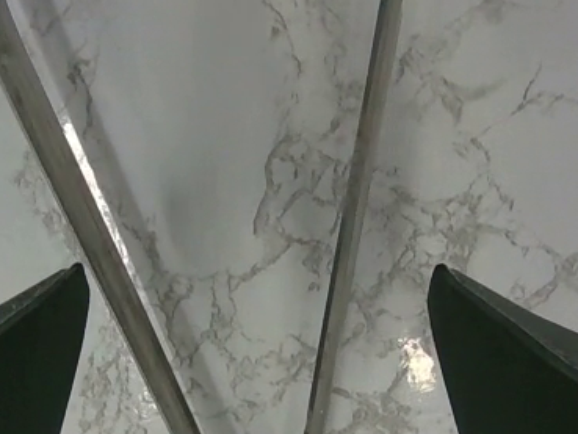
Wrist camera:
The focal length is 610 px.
Point 54,325 has a depth from the camera of 13cm.
Measured point to point, point 173,300 and point 90,409 are 5cm apart.
The distance between the camera and point 149,213 comes out to 19cm.
In the real scene, point 86,397 and point 325,140 are separated by 12cm, point to point.
The range from the camera to point 173,300 is 20cm.
Point 137,254 appears at a camera distance of 20cm.
Point 90,409 appears at a camera distance of 21cm.
